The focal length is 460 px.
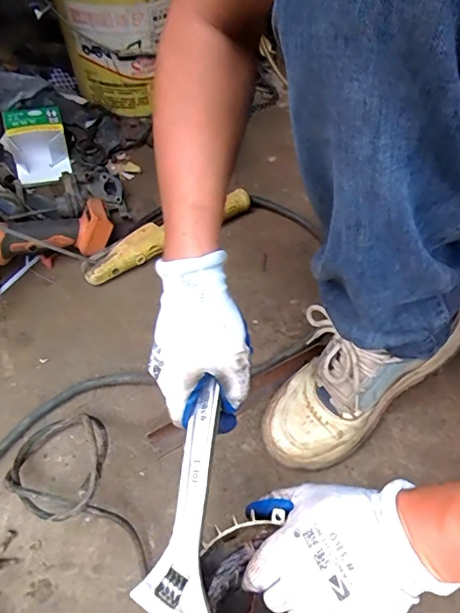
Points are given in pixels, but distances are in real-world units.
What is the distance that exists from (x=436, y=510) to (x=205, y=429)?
166mm

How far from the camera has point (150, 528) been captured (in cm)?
48.7

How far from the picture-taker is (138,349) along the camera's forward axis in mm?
608

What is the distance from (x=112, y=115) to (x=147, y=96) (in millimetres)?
70

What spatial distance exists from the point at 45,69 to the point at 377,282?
74.1 centimetres

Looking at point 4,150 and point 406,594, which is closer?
point 406,594

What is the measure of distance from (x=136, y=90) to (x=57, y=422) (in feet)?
1.827

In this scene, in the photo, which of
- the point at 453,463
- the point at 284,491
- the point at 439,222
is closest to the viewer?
the point at 439,222

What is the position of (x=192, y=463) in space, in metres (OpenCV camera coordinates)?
(-0.029, 0.120, 0.351)

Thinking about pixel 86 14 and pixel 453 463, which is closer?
pixel 453 463

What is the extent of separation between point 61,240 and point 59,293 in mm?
77

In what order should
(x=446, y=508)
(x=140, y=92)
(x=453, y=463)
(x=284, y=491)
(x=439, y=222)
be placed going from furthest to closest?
1. (x=140, y=92)
2. (x=453, y=463)
3. (x=284, y=491)
4. (x=446, y=508)
5. (x=439, y=222)

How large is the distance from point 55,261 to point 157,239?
15.4 centimetres

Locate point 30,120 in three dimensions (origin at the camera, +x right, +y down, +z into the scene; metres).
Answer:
(-0.295, -0.275, 0.662)

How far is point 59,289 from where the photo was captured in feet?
2.162

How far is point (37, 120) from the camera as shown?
0.668 meters

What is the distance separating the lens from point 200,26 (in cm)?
33.7

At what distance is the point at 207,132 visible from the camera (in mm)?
360

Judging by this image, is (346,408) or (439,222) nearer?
(439,222)

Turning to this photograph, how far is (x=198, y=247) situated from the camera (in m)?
0.355

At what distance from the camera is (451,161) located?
211mm

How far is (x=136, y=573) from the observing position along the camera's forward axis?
463mm

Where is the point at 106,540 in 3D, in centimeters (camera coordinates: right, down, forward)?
(-12.8, 24.3, 47.6)
